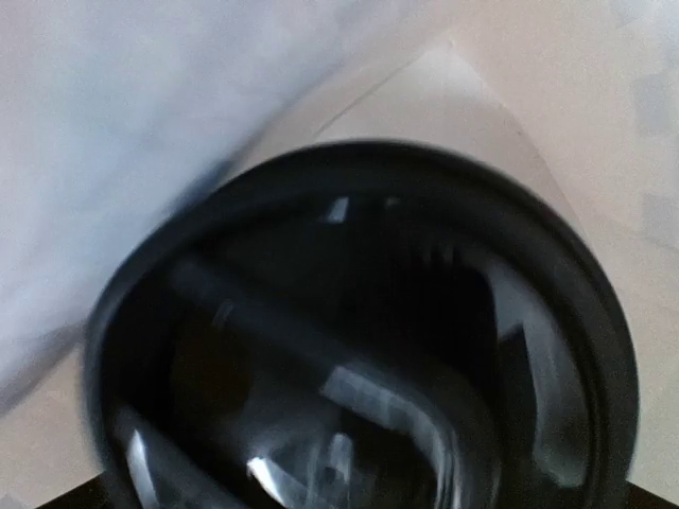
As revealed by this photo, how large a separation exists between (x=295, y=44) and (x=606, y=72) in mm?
169

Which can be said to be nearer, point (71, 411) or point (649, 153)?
point (649, 153)

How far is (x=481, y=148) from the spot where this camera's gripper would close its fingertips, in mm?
136

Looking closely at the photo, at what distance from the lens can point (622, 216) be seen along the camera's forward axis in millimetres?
152

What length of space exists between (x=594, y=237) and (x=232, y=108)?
193 millimetres

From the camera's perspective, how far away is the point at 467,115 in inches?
6.09

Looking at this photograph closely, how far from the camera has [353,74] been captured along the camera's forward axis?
0.156 metres

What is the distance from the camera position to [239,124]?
16.1 cm

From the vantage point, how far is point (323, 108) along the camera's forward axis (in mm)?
159

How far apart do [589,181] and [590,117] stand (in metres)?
0.035

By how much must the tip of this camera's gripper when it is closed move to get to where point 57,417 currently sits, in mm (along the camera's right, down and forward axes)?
(-215, 68, 96)

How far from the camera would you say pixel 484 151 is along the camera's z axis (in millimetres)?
155

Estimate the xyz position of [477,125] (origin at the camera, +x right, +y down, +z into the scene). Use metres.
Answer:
(0.063, -0.059, 0.155)

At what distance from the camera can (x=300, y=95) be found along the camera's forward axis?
0.158 metres

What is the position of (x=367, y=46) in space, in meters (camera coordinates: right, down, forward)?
(0.011, -0.100, 0.155)

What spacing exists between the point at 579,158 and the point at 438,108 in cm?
7.8

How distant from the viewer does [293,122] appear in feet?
0.525

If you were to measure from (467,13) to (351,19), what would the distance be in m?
0.060

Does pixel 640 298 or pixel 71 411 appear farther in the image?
pixel 71 411

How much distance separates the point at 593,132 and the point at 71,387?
35.3cm

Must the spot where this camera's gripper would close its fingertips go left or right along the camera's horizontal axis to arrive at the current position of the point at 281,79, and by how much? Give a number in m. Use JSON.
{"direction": "left", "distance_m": 0.032}

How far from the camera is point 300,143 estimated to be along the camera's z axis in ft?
0.528

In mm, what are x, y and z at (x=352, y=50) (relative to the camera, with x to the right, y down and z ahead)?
(4, -97, 155)

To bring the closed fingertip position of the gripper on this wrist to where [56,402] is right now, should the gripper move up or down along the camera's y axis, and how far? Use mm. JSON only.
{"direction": "down", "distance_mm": 54}

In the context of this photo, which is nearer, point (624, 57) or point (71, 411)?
point (624, 57)
